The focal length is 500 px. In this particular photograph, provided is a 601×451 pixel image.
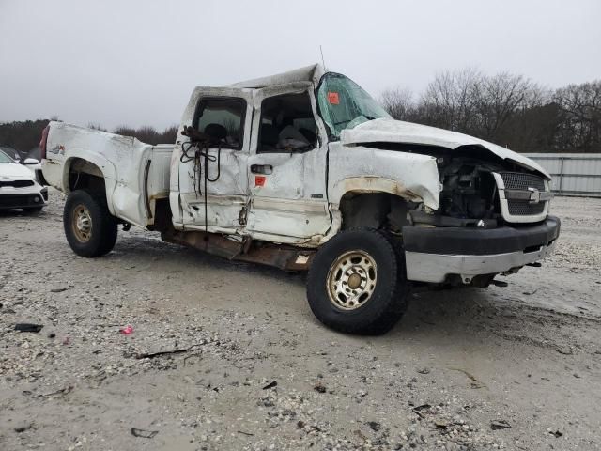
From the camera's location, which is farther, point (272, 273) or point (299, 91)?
point (272, 273)

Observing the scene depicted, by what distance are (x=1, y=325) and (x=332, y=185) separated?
2975 millimetres

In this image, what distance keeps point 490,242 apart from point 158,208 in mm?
3987

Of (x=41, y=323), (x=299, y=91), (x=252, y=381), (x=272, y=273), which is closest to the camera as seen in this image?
(x=252, y=381)

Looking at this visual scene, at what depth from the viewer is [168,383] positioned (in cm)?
317

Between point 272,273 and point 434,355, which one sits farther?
point 272,273

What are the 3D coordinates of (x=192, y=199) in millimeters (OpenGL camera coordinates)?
(-1222, 293, -5637)

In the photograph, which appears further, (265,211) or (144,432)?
(265,211)

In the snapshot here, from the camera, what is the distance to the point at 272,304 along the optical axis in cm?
482

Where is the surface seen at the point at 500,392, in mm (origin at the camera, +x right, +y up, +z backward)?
(1297, -1078, -3209)

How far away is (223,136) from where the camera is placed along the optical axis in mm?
5500

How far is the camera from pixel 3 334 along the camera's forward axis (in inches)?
150

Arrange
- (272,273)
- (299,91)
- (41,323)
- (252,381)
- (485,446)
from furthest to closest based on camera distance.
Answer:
(272,273) → (299,91) → (41,323) → (252,381) → (485,446)

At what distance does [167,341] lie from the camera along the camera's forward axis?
383 cm

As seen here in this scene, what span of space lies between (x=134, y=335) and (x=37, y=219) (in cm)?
757

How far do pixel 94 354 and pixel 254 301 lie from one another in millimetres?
1721

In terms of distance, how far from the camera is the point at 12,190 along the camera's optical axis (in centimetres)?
1015

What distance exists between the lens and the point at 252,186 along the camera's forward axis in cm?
519

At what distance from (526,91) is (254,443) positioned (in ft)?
168

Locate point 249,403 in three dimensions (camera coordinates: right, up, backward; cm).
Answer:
(-31, -106, -296)

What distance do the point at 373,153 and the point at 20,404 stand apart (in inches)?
119

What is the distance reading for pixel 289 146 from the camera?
4.99 metres

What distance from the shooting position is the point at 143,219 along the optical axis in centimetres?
592
